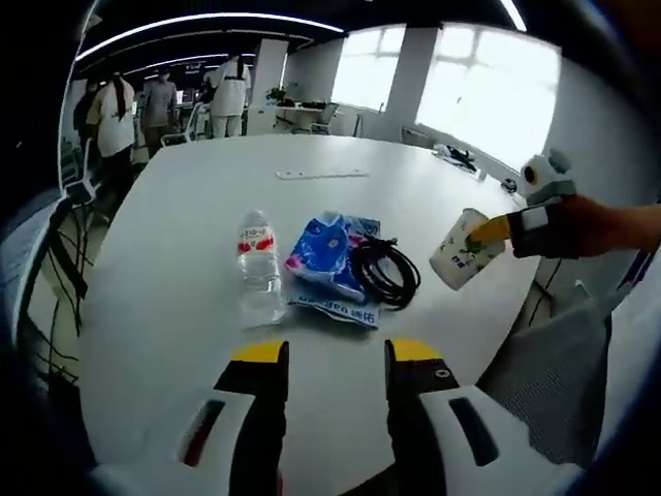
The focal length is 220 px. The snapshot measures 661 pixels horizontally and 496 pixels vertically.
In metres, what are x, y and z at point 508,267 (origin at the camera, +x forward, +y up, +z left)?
(0.399, -0.050, -0.406)

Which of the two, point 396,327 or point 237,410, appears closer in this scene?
point 237,410

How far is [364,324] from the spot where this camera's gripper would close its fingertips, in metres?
0.11

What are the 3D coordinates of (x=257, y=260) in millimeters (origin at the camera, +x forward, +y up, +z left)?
(223, -16, 86)

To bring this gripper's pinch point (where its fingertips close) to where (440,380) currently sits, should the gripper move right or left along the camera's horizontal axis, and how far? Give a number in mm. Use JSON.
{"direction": "right", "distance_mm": 40}

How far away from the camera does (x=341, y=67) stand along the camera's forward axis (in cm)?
338.8

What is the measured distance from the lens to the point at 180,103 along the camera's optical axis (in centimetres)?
192.4

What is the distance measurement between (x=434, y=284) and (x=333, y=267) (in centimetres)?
17.3

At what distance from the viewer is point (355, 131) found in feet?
10.13

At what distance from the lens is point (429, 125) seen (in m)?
2.43

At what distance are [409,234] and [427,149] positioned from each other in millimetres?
1436

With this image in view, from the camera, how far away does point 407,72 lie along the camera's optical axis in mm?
2316

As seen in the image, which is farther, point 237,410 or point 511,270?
point 511,270

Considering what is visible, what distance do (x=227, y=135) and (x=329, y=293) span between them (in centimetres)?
285.8

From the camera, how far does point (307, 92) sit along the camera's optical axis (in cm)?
447.7

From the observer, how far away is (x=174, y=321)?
191mm

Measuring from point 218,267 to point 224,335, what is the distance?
0.11 metres

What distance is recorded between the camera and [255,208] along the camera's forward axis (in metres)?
0.40

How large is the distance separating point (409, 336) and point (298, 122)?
3935 mm

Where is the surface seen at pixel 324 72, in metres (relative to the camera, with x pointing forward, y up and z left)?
(3.797, 3.936, 0.291)

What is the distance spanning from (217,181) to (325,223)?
1.094 feet

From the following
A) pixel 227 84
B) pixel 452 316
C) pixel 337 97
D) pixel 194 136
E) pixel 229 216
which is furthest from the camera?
pixel 337 97

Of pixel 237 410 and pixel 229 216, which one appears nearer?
pixel 237 410

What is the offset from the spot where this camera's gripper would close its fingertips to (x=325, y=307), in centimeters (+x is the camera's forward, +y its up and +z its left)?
(9.9, -1.4, 1.0)

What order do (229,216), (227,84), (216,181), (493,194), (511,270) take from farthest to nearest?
(227,84) > (493,194) > (216,181) > (511,270) > (229,216)

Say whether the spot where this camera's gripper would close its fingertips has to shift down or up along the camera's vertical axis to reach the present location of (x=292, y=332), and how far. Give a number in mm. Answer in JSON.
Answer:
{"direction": "down", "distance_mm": 44}

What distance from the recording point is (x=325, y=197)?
47.8 cm
